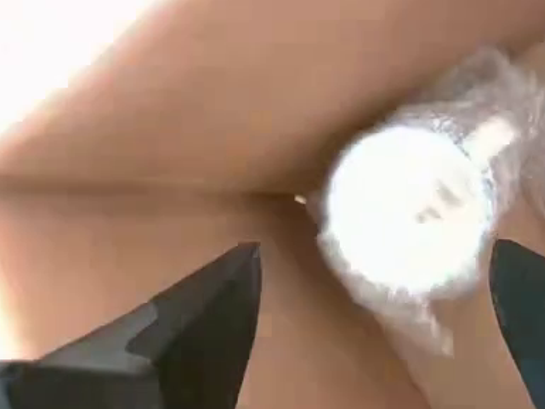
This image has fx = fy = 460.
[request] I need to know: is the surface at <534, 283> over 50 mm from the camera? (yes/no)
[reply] yes
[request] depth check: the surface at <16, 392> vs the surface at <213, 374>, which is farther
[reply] the surface at <213, 374>
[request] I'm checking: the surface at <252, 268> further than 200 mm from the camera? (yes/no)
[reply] no
